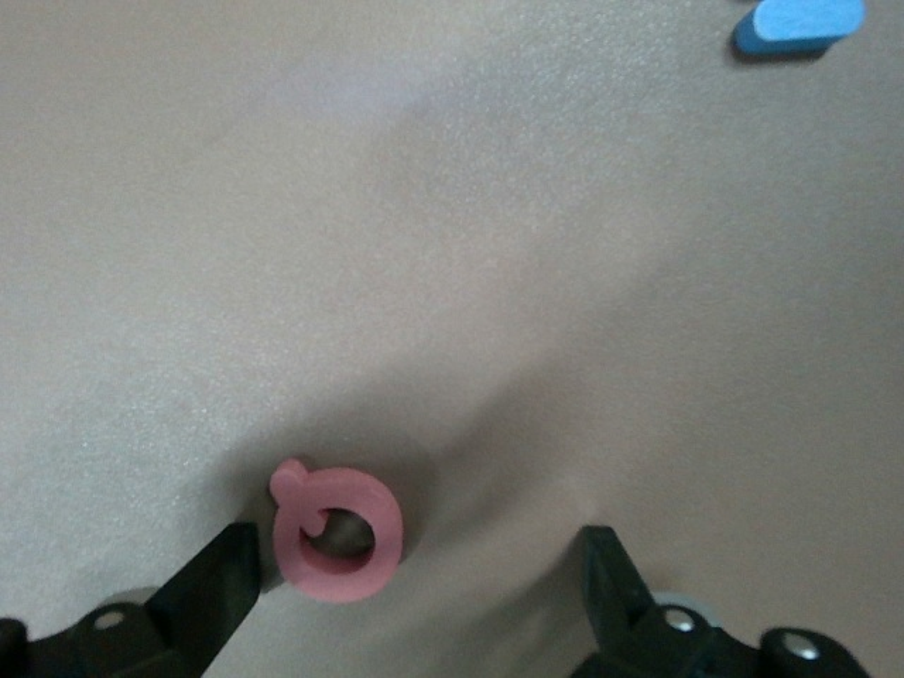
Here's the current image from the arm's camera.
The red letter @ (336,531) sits 3.6 centimeters from the gripper's fingertips.
